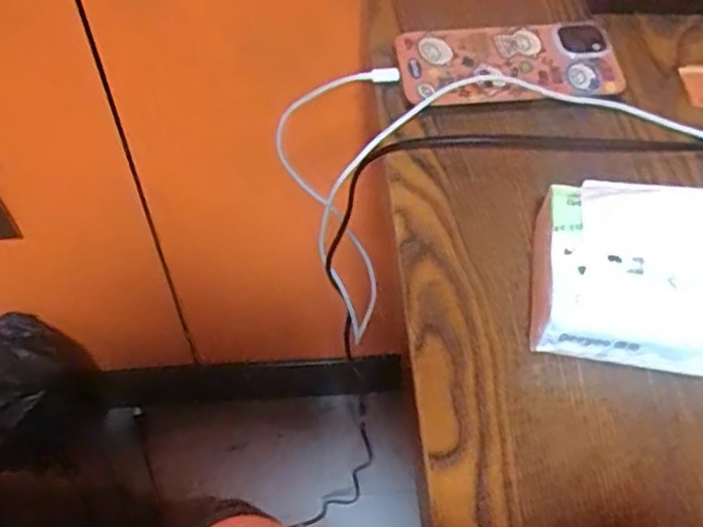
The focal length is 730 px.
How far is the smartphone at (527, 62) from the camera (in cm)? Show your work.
Edge pixels: (398, 71), (618, 59)
Physical span across the line of sight ≈ 14.2 cm
Apparent span = √((618 - 398)² + (71 - 59)²) = 220 px
Distance from the camera = focal length · physical span / apparent span = 730 · 14.2 / 220 = 47.1 cm
